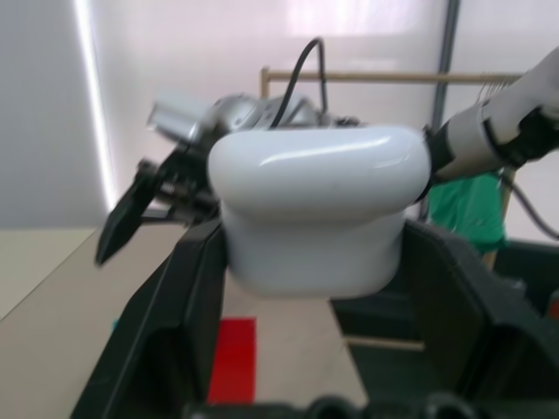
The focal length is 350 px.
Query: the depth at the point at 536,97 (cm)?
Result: 27.2 centimeters
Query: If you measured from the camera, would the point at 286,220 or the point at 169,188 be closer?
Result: the point at 286,220
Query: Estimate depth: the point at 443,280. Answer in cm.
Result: 7.2 centimeters
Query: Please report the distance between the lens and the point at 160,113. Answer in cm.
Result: 21.4 centimeters
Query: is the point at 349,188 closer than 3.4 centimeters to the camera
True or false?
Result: false
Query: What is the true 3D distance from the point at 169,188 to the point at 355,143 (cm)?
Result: 18.9 centimeters
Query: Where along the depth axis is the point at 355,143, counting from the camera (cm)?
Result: 7.8 centimeters
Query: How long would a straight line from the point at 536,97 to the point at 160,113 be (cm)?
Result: 28.7 centimeters
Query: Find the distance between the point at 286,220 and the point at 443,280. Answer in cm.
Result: 3.9 centimeters
